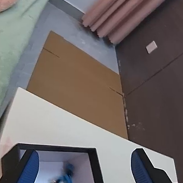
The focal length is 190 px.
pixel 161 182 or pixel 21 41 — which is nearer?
pixel 161 182

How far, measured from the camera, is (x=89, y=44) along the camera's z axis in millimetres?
1533

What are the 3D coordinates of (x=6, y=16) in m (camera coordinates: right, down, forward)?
(-0.183, -0.169, 0.356)

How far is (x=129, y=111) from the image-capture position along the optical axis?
124.7cm

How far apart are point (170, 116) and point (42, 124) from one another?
85.6cm

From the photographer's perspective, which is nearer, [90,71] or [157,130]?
[157,130]

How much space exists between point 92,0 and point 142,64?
746 mm

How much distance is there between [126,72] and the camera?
58.75 inches

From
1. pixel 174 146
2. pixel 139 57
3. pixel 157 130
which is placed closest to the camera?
pixel 174 146

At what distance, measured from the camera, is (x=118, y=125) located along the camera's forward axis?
1.155m

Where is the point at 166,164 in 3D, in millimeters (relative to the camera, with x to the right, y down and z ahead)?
(197, 184, 425)

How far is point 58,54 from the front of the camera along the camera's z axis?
3.815ft

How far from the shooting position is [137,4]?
1.402 meters

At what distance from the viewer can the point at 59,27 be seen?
1.381 metres

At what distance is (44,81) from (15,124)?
29.24 inches

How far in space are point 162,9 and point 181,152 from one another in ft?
4.074

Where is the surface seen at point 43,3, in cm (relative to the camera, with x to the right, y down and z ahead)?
(-14.6, -27.3, 51.3)

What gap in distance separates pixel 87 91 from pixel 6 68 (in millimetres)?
867

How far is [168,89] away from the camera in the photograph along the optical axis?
3.453ft

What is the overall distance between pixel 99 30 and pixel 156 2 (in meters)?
0.572

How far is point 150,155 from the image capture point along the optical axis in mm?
400

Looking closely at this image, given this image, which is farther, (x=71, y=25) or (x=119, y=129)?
(x=71, y=25)

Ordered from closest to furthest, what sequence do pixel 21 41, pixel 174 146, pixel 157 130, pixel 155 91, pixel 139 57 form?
1. pixel 21 41
2. pixel 174 146
3. pixel 157 130
4. pixel 155 91
5. pixel 139 57
